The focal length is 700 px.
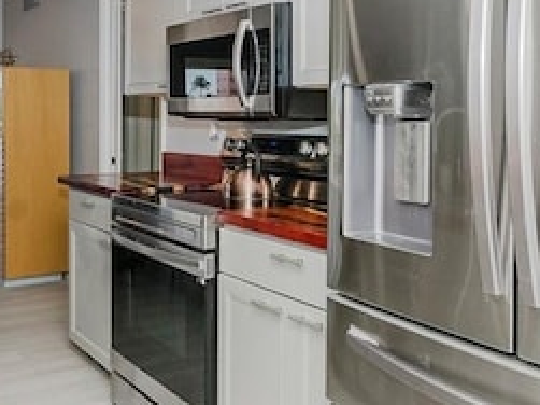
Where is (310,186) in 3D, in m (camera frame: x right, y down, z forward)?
(0.15, -0.07, 2.92)

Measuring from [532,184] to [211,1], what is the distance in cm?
217

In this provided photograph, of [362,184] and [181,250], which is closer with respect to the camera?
[362,184]

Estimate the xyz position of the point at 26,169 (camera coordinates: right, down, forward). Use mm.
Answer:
(-1900, -258, 5282)

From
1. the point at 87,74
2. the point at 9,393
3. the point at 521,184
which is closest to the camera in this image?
the point at 521,184

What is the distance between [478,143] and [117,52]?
4044mm

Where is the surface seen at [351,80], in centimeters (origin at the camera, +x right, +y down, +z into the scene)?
(19, -30, 173)

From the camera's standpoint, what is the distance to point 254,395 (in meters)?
2.43

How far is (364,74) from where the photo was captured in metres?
1.69

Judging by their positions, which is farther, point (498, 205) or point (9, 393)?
point (9, 393)

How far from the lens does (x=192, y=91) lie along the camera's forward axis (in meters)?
3.20

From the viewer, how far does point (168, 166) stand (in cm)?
408

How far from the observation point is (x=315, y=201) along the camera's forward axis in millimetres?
2885

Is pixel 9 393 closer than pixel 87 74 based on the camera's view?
Yes

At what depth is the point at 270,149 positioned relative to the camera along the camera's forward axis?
10.3 feet

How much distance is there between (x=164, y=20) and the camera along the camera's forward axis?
3.54 m

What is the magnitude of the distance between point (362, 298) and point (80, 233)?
86.8 inches

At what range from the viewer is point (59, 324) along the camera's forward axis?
14.4 ft

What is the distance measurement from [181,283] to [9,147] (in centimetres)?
309

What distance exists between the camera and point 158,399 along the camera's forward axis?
2878 mm

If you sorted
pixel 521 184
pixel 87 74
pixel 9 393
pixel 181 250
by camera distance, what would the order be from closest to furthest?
pixel 521 184
pixel 181 250
pixel 9 393
pixel 87 74

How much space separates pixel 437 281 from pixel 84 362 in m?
2.67

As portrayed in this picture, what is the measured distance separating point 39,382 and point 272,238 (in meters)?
1.81
